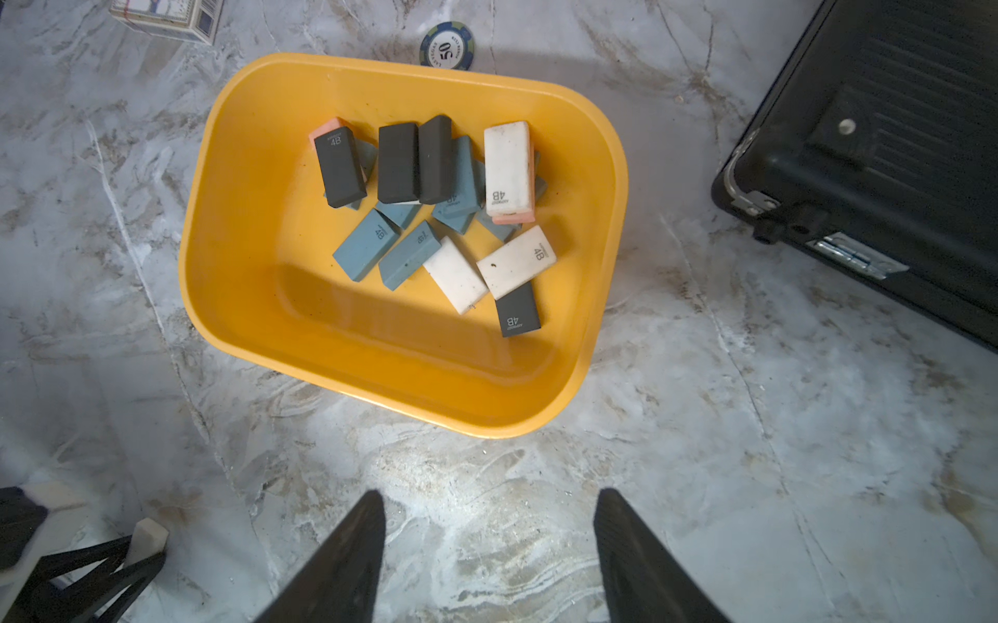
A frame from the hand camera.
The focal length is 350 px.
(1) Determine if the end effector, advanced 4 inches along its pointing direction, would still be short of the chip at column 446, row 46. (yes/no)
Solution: yes
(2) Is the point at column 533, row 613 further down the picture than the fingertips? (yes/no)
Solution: yes
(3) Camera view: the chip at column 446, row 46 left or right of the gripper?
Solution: left
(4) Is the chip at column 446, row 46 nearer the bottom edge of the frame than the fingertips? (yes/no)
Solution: no
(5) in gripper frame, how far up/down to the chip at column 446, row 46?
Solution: 5.2 inches up
